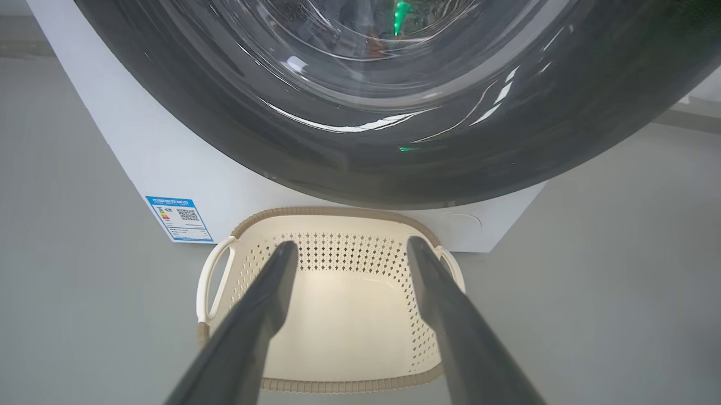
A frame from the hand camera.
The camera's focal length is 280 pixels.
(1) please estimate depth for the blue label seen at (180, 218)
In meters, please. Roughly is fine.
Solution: 0.42 m
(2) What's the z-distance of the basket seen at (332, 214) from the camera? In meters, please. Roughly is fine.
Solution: 0.40 m
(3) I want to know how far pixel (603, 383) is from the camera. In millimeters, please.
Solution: 383 mm
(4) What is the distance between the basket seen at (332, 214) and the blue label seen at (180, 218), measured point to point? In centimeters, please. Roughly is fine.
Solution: 24 cm
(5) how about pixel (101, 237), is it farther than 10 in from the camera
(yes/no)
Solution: yes
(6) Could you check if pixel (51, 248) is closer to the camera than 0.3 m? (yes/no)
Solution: no
